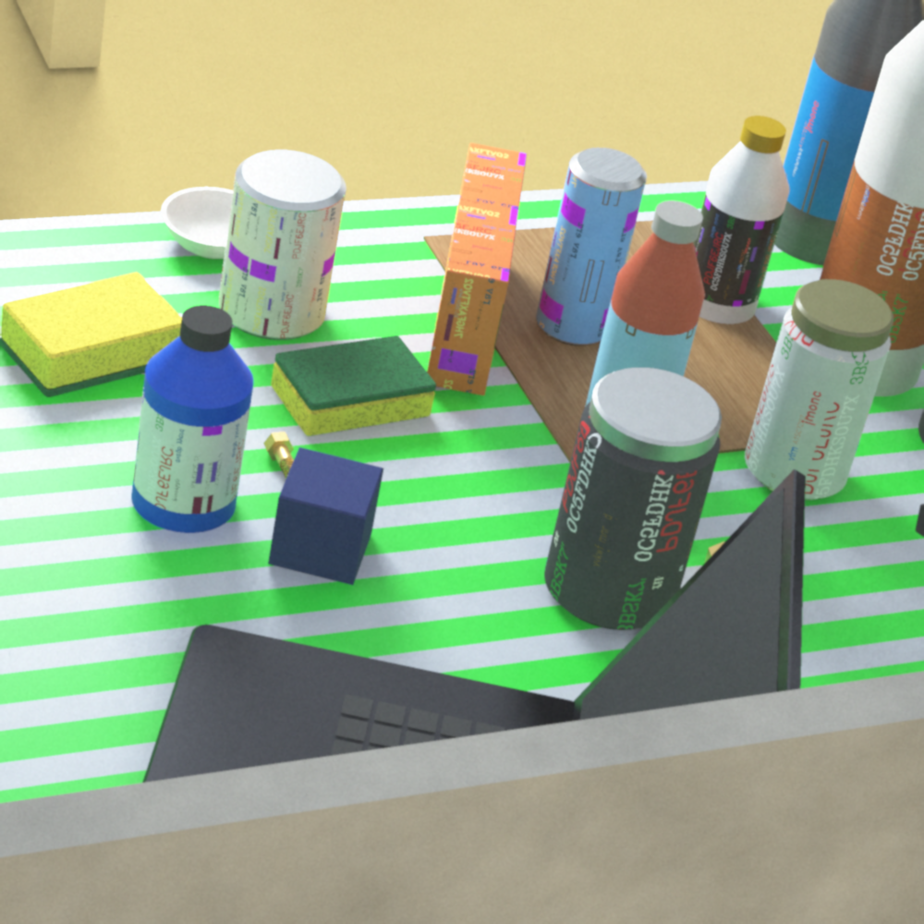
Question: Along the viewing direction, how far away is the bottle seen at [741, 222] (cm)?
Answer: Looking through the camera, the bottle seen at [741, 222] is about 181 cm away.

Question: Along the viewing direction, how far away is the sponge seen at [352, 385] (cm)?
Answer: Looking through the camera, the sponge seen at [352, 385] is about 168 cm away.

Question: Along the viewing direction, how far away is the bowl seen at [200, 220] (cm)?
Answer: Looking through the camera, the bowl seen at [200, 220] is about 185 cm away.

Question: Along the viewing direction, how far away is pixel [490, 335] (cm)?
Answer: Looking through the camera, pixel [490, 335] is about 171 cm away.

Question: Along the viewing direction, how far away is the jar seen at [820, 386] (cm)?
Answer: Looking through the camera, the jar seen at [820, 386] is about 164 cm away.

Question: Along the viewing direction, how far away is pixel [481, 215] (cm)?
Answer: Looking through the camera, pixel [481, 215] is about 174 cm away.

Question: Which of pixel [455, 199] and pixel [335, 712] is at the front, depth-wise?
Answer: Weighing pixel [455, 199] against pixel [335, 712] for camera distance, the nearer is pixel [335, 712].

